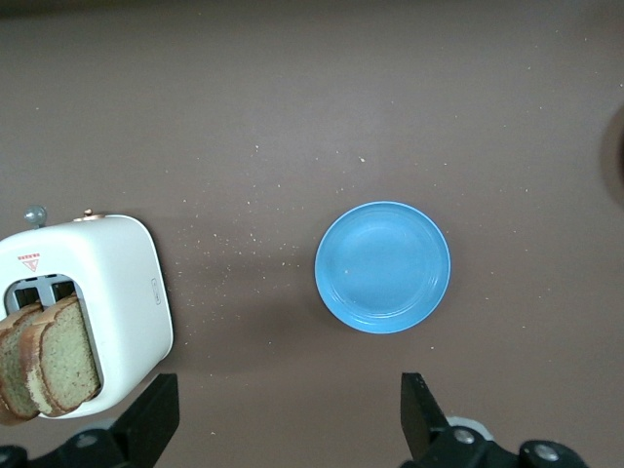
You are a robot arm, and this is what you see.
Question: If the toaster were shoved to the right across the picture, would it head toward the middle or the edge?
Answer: The middle.

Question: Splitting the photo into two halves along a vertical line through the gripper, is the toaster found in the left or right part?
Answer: Left.

